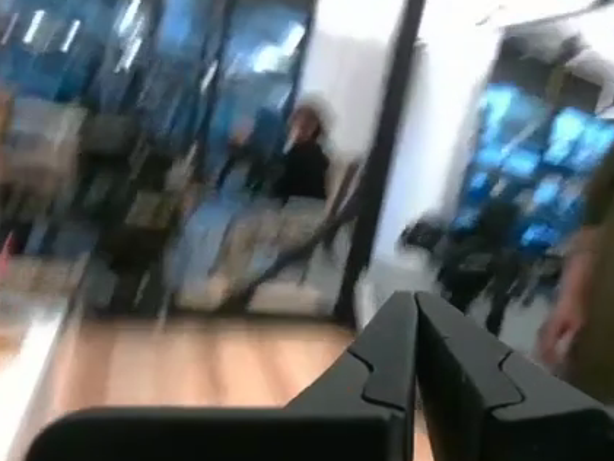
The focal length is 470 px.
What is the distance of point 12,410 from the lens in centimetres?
26.9

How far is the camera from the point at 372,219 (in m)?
0.76

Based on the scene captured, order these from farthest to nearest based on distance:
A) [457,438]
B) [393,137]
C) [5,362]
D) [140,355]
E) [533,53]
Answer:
[533,53] → [393,137] → [140,355] → [5,362] → [457,438]

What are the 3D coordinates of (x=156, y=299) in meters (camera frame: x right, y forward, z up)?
(-0.215, 0.726, -0.101)

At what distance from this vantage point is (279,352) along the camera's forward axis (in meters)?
0.66

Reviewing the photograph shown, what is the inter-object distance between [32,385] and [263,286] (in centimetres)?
52.0

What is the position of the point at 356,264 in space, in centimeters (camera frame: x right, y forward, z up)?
(8.4, 78.0, -5.7)

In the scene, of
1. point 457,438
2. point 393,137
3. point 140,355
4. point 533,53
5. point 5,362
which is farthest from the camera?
point 533,53

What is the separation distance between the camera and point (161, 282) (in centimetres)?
73.4

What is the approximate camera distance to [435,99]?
131.00 inches

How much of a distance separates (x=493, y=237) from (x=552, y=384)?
0.74 metres

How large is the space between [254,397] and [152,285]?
27.5 centimetres

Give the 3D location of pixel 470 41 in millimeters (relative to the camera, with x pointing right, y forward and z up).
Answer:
(1168, 3242, 1352)

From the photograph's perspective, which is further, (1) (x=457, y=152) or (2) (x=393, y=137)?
(1) (x=457, y=152)

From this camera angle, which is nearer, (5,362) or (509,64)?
(5,362)

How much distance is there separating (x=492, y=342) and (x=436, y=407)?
17 mm

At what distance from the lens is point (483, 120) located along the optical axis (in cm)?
335.0

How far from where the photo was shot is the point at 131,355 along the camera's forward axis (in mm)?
586

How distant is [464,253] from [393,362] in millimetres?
739

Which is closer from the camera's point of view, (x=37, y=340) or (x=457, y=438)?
(x=457, y=438)

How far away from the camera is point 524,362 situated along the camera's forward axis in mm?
66

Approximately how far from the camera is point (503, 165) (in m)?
3.39

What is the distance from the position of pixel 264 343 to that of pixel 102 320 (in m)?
0.21
